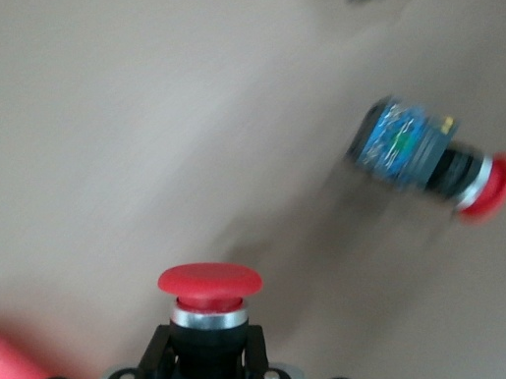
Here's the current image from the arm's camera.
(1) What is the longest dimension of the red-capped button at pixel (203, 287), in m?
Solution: 0.037
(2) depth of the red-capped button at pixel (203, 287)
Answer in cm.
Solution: 13.0
